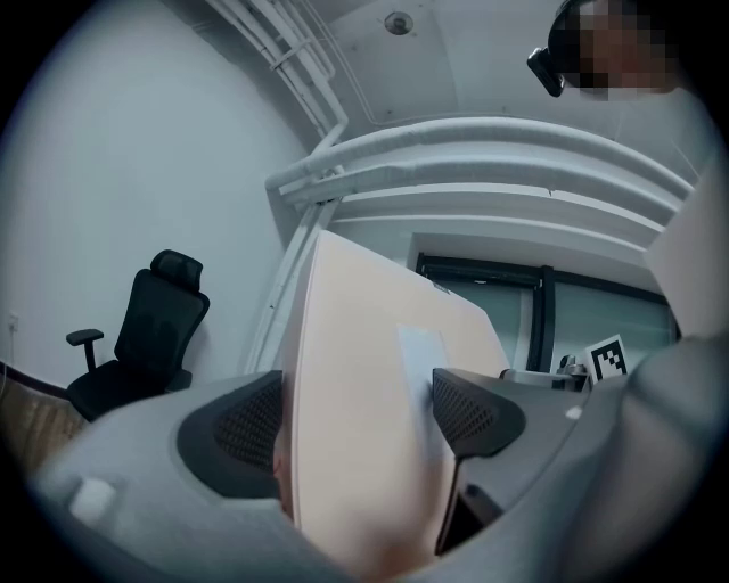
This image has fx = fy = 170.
- What depth does the camera see the spot at pixel (x=354, y=134) at in centimetres?
= 165.7
- what is distance of the spot at pixel (x=224, y=334) to the camera
[centimetres]
= 112.4
- So how far is the spot at pixel (x=354, y=134) from the spot at pixel (x=271, y=327) in centimetres?
= 226.1
- What's the depth of the spot at pixel (x=340, y=131) in this frame in centimetres?
= 115.5
- Say the depth of the spot at pixel (x=268, y=326). [centimetres]
= 106.1
- Distance of the spot at pixel (x=271, y=327) from the lens in centimetres?
= 105.0
